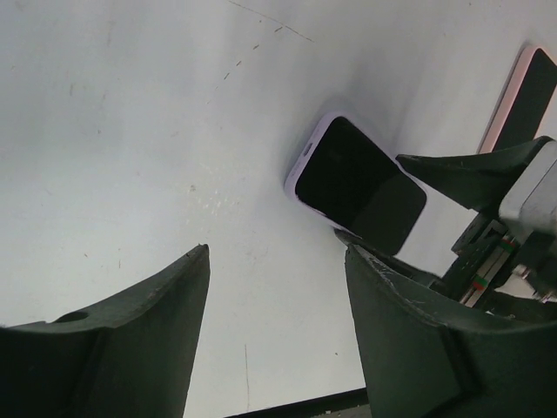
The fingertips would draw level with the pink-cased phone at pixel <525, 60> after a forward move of ten inches.
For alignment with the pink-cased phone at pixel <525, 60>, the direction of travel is right.
